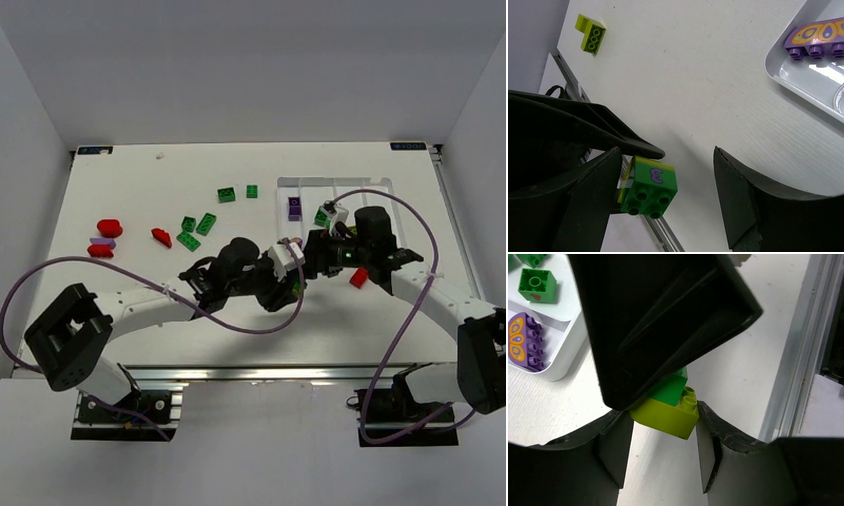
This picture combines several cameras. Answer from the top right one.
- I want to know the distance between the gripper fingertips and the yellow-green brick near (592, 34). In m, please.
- The gap is 0.408 m.
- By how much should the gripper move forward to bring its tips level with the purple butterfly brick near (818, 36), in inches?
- It's 3.3 in.
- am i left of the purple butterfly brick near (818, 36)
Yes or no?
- yes
